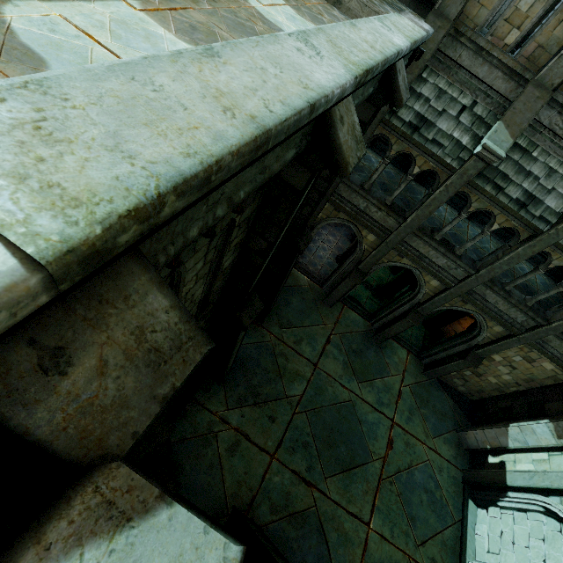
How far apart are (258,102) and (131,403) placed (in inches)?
72.5

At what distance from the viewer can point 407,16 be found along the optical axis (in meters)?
6.27

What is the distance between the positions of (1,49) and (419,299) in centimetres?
1350

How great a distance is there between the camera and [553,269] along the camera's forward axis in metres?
14.3

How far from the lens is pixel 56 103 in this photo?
117 cm

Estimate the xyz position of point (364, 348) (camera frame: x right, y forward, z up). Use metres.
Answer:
(4.19, 14.17, -3.39)

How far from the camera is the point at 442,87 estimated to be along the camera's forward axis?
8.18 meters

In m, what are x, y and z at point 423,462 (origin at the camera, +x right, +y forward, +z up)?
(6.15, 12.19, -7.83)

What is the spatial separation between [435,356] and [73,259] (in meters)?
16.4

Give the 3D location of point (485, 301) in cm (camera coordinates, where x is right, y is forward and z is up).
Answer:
(791, 1094, -77)

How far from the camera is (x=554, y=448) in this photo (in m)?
10.5

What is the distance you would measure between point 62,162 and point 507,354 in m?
15.4

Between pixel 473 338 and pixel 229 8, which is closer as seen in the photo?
pixel 229 8

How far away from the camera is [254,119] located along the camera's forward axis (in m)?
1.68

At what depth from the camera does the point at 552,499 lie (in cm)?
968

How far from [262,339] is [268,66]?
11099 mm

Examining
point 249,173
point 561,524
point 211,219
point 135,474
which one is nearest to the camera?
point 135,474

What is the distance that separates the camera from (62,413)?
105 cm

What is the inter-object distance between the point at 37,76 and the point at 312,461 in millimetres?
12291

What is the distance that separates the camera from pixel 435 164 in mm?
8914

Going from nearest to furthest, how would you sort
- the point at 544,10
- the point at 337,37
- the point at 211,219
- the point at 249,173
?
the point at 211,219 → the point at 249,173 → the point at 337,37 → the point at 544,10

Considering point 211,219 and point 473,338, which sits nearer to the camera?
point 211,219

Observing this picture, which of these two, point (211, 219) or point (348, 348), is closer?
point (211, 219)
